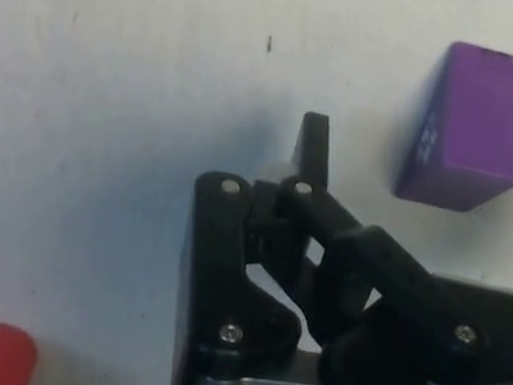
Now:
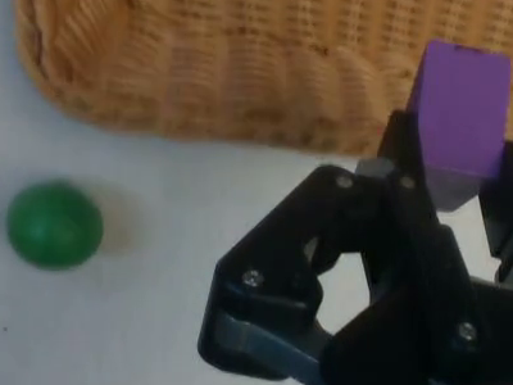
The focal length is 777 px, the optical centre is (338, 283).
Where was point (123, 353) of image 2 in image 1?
[110, 142]
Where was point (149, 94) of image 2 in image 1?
out of view
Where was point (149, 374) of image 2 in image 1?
[154, 187]
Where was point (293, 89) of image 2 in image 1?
out of view
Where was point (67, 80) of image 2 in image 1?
out of view
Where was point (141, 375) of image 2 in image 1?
[141, 188]
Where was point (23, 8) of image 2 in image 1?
out of view
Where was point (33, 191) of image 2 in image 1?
out of view
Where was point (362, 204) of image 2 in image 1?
moved
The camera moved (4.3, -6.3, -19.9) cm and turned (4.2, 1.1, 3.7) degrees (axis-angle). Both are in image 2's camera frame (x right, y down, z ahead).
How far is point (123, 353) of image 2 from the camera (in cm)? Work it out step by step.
In image 1: (110, 142)
Lens distortion: small
Without the rotation = (110, 142) rotated by (-4.2, -1.1, -3.7) degrees = (89, 215)
Shift in y = 215 - 353 = -138 px
Pixels from centre = 215 - 283 = -68 px
Depth = (focal length · move down - pixels from centre · move ahead) / shift = (777 · (-6.3) - (-68) · (-19.9)) / (-138) = (-4895.1 - 1353.2) / (-138) = -6248.3 / (-138) = 45.3 cm
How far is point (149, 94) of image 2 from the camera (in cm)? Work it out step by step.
In image 1: out of view, so can't triangulate
Depth by eye ≈ 32.5 cm
